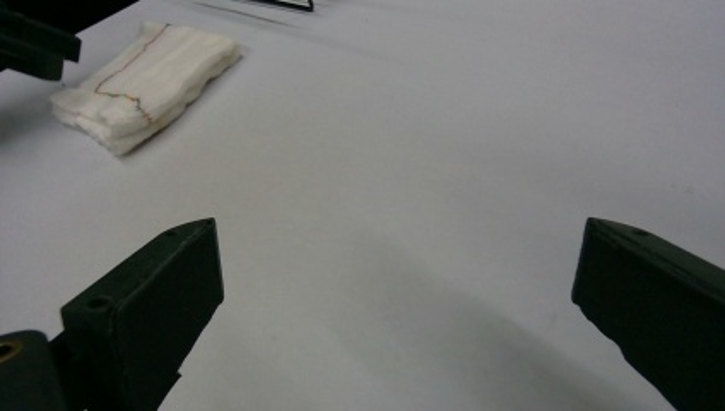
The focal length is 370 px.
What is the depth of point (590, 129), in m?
0.183
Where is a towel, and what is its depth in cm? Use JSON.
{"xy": [146, 81], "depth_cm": 30.5}
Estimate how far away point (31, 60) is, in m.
0.283
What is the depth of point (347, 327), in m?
0.150
